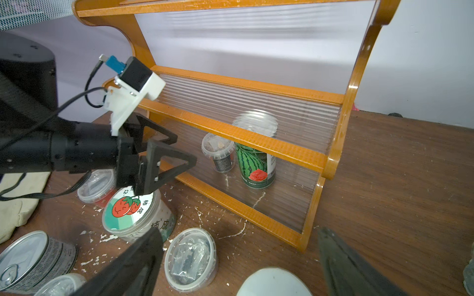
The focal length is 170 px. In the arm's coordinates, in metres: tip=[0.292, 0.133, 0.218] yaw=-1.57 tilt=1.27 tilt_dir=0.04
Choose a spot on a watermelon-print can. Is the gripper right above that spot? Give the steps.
Watermelon-print can: at (257, 162)
Spot straight below the gripper: (251, 279)
Gap right in the picture ≈ 0.016 m
Gap up in the picture ≈ 0.144 m
Picture right, in the arm's axes = (cos(yaw), sin(yaw)) = (cos(-1.57), sin(-1.57)) = (0.001, -1.000)
Picture up, in the arm's axes = (-sin(yaw), cos(yaw)) = (1.000, 0.001)
Move = gap right · picture right + gap up · picture up = 0.016 · (0.001, -1.000) + 0.144 · (1.000, 0.001) = (0.144, -0.016) m
Target = tip + move = (0.292, 0.133) + (0.144, -0.016) = (0.436, 0.117) m
Distance to move = √(0.144² + (-0.016)²) = 0.145 m
Lined up (within 0.02 m)? 0.145 ≥ 0.02, so no
